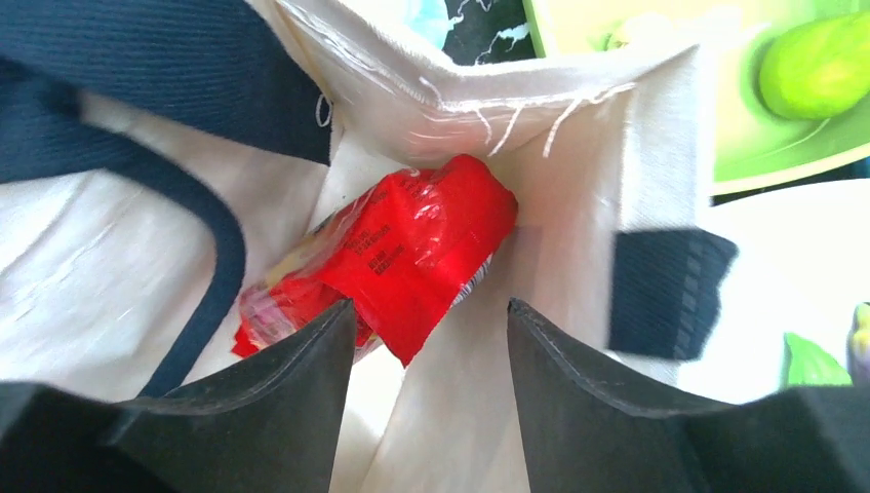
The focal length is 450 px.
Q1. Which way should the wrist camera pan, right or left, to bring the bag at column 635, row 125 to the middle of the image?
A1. Right

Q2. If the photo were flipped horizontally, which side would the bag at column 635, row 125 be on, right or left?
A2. Left

